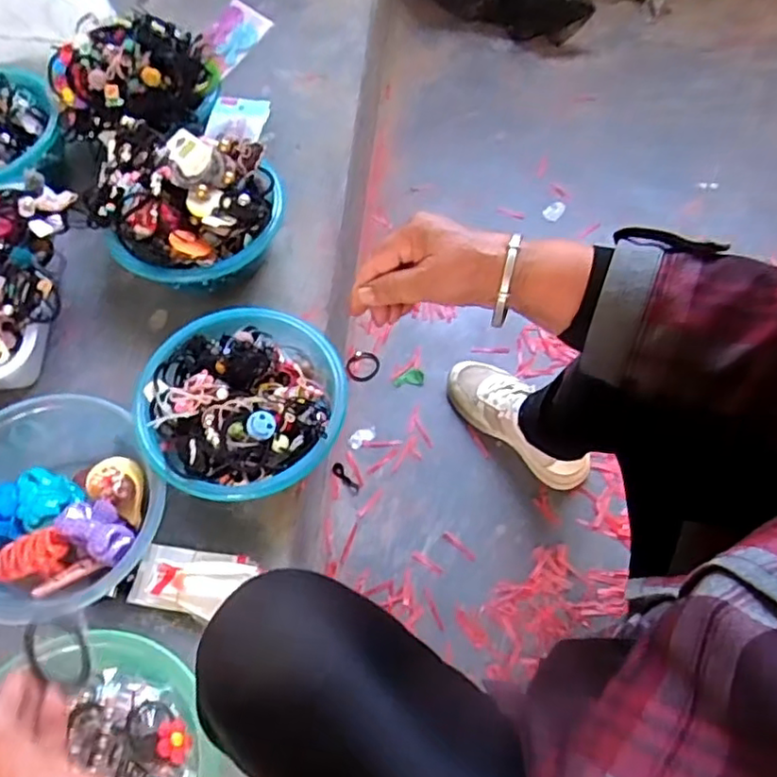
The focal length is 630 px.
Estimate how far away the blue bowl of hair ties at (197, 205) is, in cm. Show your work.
Edge pixels: (87, 205), (282, 205)
True span ≈ 24.4 cm
Apparent span = 282 − 87 = 195 px
Distance from the camera = focal length × true span ÷ apparent span = 630 × 24.4 ÷ 195 = 78.8 cm
